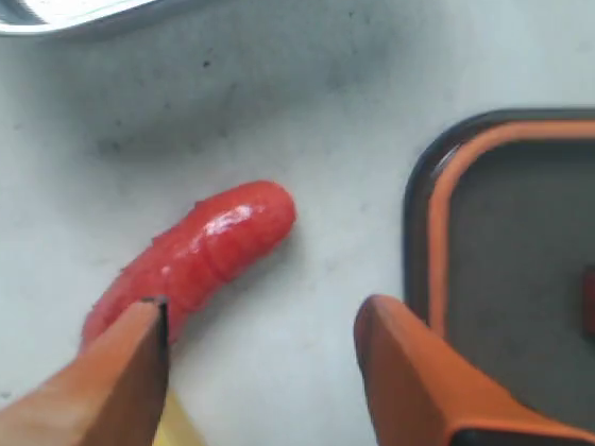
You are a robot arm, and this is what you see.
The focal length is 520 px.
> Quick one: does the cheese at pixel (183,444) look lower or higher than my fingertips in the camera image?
lower
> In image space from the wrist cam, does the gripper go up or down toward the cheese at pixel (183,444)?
down
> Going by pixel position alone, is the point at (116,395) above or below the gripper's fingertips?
below
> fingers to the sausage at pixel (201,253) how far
about 0.051 meters
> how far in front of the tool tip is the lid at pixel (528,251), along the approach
about 0.082 meters
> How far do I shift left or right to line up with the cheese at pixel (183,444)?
0.028 meters left
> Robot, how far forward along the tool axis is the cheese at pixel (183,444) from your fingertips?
about 0.033 meters
